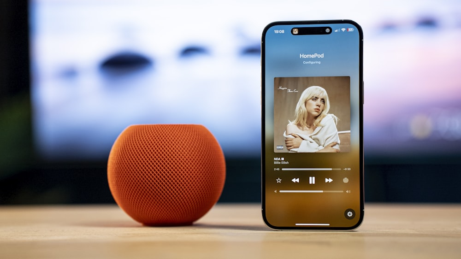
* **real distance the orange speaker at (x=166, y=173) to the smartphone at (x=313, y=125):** 124 millimetres
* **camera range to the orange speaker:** 688 millimetres
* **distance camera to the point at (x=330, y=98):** 676 millimetres
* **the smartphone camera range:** 672 millimetres
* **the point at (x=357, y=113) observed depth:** 673 millimetres
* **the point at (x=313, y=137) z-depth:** 674 millimetres
